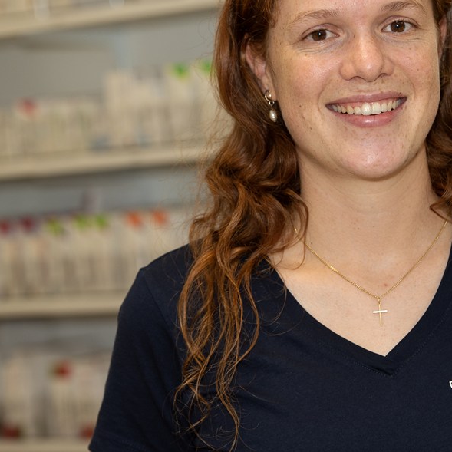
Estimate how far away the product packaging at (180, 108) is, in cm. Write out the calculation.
Edges: (176, 64), (185, 141)
Actual size ~ 11.0 cm
Size in pixels = sqrt((185 - 176)**2 + (141 - 64)**2) = 78 px
Focal length ~ 3110 px
Depth = focal length * actual size / size in pixels = 3110 * 11.0 / 78 = 438.6 cm
